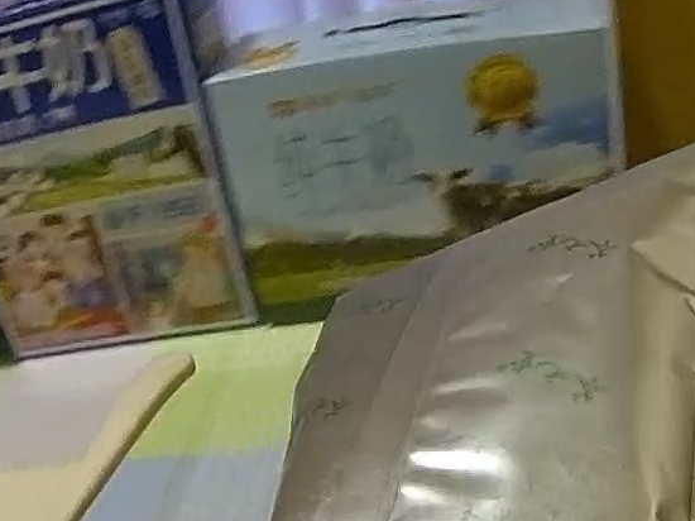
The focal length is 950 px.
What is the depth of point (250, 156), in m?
0.643
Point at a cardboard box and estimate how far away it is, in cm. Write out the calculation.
Location: (373, 139)
Endpoints: (230, 190), (618, 96)
Apparent size = sqrt((618 - 230)**2 + (190 - 96)**2) = 399 px
True size ~ 28.1 cm
Depth = focal length * true size / apparent size = 950 * 28.1 / 399 = 66.9 cm
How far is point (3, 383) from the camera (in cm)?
71.3
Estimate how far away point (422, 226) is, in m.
0.675
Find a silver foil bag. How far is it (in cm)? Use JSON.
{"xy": [485, 516], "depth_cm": 11.3}
